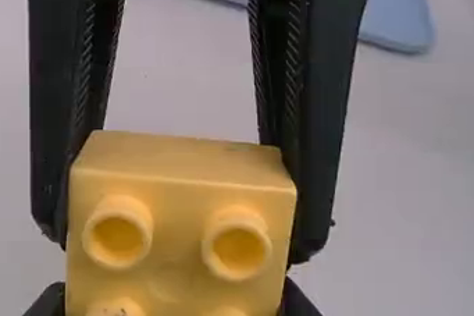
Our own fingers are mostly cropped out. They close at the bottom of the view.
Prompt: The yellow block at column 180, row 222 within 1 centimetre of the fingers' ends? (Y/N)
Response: N

